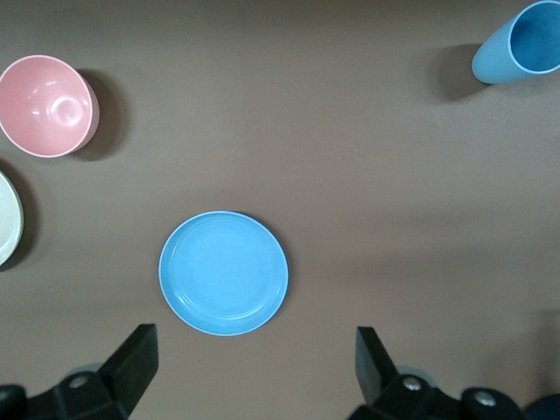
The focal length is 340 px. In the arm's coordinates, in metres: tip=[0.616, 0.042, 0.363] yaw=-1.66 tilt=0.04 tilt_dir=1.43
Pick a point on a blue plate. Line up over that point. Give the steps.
Blue plate: at (222, 262)
Where the gripper would land: (282, 223)
Error right in the picture: about -0.096 m
Error up in the picture: about -0.063 m
Picture right, in the arm's axes = (cos(yaw), sin(yaw)) = (cos(-1.66), sin(-1.66)) = (-0.089, -0.996)
Picture up, in the arm's axes = (-sin(yaw), cos(yaw)) = (0.996, -0.089)
Move = error right * picture right + error up * picture up = -0.096 * (-0.089, -0.996) + (-0.063) * (0.996, -0.089) = (-0.054, 0.101) m
Goal = tip + move = (0.616, 0.042) + (-0.054, 0.101) = (0.562, 0.143) m
Length of the move = sqrt((-0.054)^2 + 0.101^2) = 0.115 m
Already lined up (within 0.02 m)? 0.115 >= 0.02, so no
